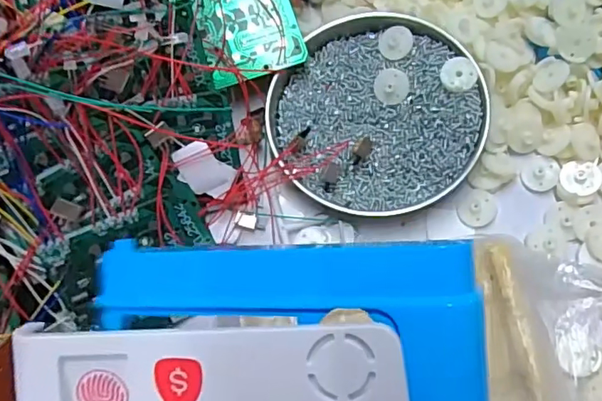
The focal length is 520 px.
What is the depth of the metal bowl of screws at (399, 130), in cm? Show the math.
Edges: (265, 114), (491, 114)
Real size ≈ 14.4 cm
Size in the image = 491 − 265 = 226 px
Depth = focal length × real size ÷ size in the image = 520 × 14.4 ÷ 226 = 33.1 cm
